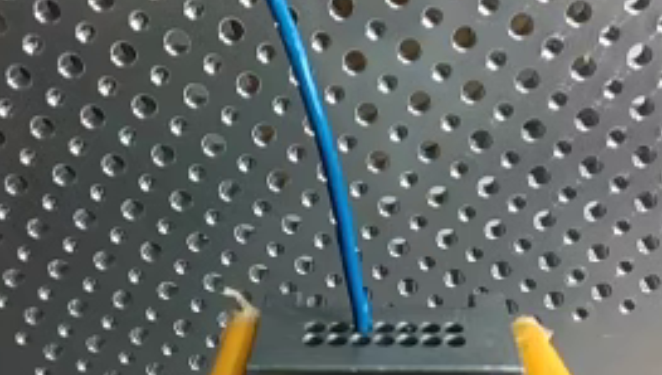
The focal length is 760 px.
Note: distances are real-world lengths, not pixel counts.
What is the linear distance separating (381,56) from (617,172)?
10.2cm

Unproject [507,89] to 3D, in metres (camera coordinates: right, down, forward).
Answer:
(0.064, -0.036, 0.275)

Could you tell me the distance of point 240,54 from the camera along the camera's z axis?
0.276 m

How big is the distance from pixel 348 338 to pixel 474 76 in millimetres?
176

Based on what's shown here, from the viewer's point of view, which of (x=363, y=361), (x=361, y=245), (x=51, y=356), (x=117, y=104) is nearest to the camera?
(x=363, y=361)

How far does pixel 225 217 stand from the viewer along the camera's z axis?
306 mm

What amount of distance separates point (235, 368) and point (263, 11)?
0.175m

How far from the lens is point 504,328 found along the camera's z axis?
11.7cm

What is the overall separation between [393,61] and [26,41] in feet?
0.427

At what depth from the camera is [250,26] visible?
0.889 ft

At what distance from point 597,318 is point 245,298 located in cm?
15.2

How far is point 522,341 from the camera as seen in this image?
121 mm

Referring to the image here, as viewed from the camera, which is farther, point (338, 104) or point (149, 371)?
point (149, 371)

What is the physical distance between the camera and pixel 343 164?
0.959 ft

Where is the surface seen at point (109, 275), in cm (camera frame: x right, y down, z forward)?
(-9.2, 3.7, 32.2)

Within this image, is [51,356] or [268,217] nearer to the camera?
[268,217]

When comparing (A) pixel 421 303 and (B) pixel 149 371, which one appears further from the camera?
(B) pixel 149 371

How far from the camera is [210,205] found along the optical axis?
0.304m

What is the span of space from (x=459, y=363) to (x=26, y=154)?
0.780 ft

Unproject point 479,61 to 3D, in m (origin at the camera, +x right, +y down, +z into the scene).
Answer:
(0.053, -0.045, 0.272)

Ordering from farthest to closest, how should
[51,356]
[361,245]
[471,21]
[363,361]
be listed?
[51,356]
[361,245]
[471,21]
[363,361]

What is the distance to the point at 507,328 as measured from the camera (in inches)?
4.62

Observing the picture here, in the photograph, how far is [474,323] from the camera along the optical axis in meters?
0.119
